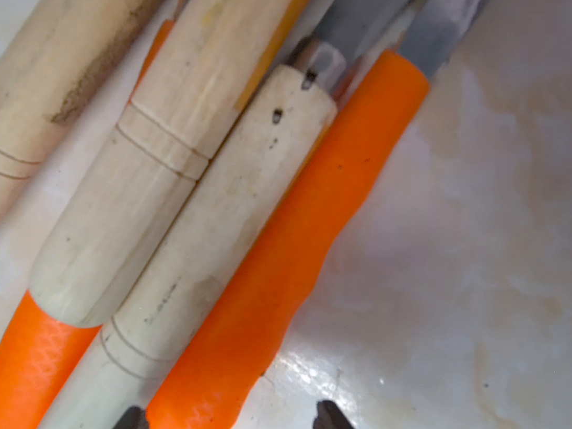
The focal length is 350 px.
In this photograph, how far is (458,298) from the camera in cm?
11.8

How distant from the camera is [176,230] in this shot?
9.0 centimetres

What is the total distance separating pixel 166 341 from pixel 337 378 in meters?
0.061

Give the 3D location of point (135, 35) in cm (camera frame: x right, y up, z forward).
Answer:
(-4.3, 4.7, 9.5)

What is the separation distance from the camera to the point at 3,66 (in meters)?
0.086

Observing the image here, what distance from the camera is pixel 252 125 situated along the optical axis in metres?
0.090

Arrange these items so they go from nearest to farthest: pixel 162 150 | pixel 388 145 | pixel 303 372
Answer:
pixel 162 150, pixel 388 145, pixel 303 372

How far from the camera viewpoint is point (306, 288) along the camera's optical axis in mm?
107

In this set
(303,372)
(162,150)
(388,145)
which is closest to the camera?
(162,150)

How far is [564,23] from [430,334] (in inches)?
3.45

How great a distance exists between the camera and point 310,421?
12.4cm

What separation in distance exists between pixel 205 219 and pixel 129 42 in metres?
0.052

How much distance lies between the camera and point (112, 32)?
89mm

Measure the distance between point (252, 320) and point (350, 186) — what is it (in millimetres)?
44

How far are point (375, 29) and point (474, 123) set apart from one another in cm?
3.8

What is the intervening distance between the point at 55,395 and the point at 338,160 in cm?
10.7

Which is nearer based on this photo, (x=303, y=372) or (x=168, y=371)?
(x=168, y=371)

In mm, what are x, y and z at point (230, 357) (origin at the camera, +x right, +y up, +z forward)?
(-17, -39, 100)

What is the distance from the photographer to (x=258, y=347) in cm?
10.3

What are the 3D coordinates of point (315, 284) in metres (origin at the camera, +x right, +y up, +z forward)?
(0.009, -0.021, 0.117)

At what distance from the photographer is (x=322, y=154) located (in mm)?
98

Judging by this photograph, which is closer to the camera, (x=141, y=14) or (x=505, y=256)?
(x=141, y=14)
